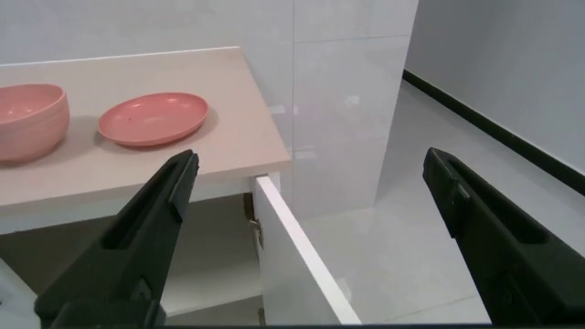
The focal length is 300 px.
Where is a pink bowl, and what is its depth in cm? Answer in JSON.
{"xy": [33, 103], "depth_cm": 46.4}
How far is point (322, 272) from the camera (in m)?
0.291
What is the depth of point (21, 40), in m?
0.758
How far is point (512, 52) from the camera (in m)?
1.450
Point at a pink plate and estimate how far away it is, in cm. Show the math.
Pixel: (149, 122)
Edge pixels: (98, 126), (206, 113)
Size in pixels = √((206 - 98)² + (126 - 113)²) = 109 px
Physical size ≈ 16.0 cm
Distance from the camera = focal length × physical size / size in pixels = 300 × 16.0 / 109 = 44.0 cm
